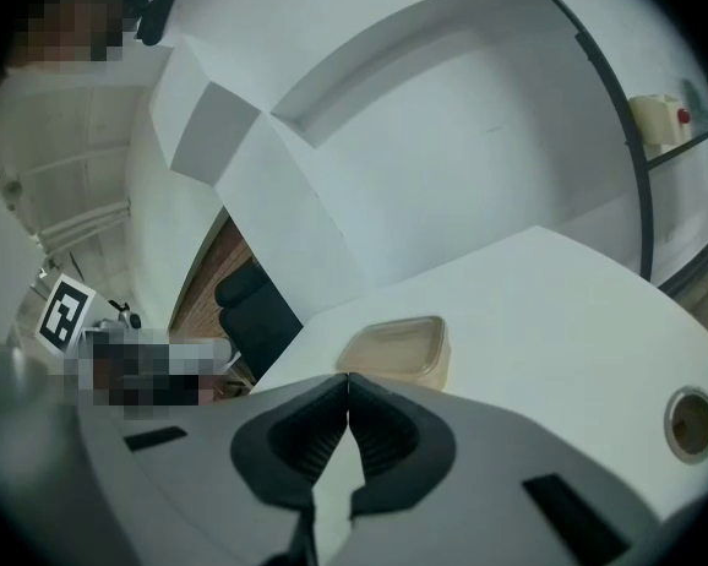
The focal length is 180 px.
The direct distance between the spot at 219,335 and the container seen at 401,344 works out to 207.6 cm.
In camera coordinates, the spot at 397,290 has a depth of 50.7 cm.
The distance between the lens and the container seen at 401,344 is 24.1 cm.
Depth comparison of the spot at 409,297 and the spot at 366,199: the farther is the spot at 366,199.
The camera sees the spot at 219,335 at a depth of 163.5 cm.
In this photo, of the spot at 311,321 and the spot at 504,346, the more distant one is the spot at 311,321.
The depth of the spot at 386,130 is 52.3 cm.
